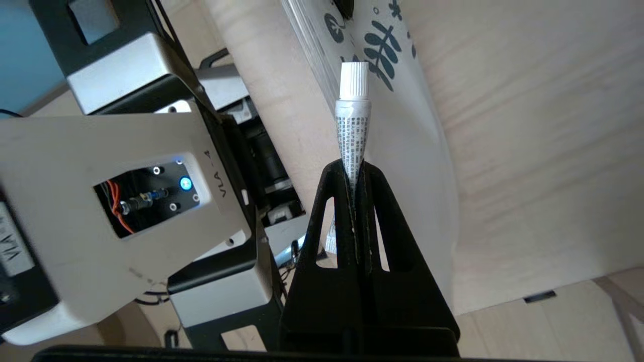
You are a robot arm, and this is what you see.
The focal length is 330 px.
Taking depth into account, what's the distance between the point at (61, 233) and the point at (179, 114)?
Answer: Around 21 cm.
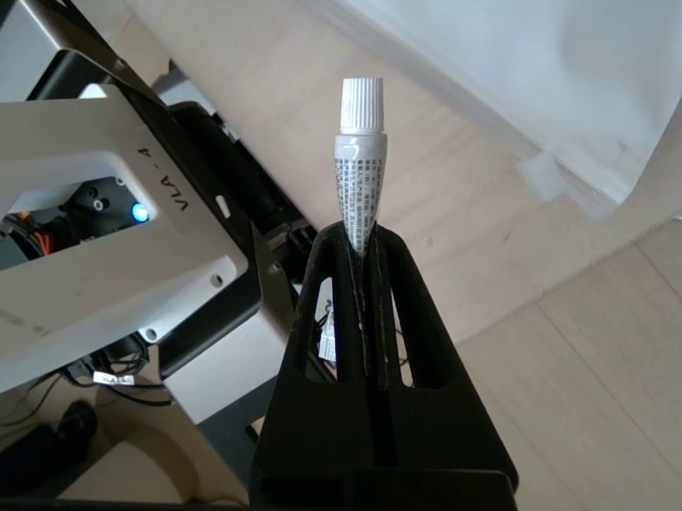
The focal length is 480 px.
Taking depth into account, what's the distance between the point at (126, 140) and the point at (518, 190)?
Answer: Around 31 cm.
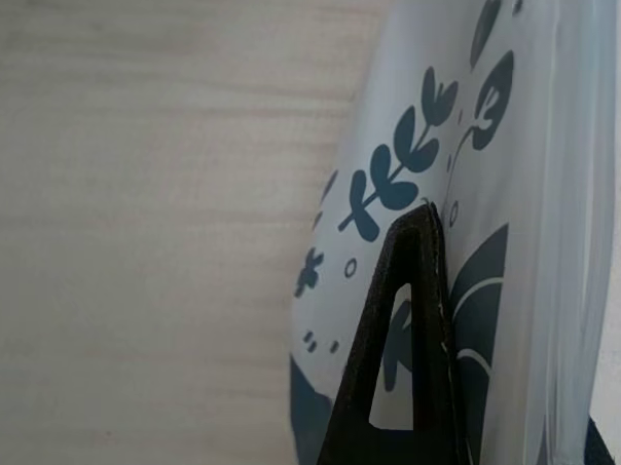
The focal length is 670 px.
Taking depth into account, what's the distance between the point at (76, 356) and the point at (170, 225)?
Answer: Around 5 cm.
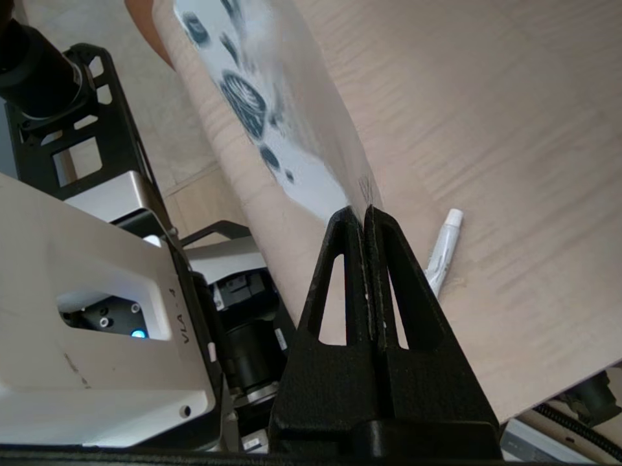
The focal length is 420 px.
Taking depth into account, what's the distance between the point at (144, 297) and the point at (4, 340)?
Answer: Around 21 cm.
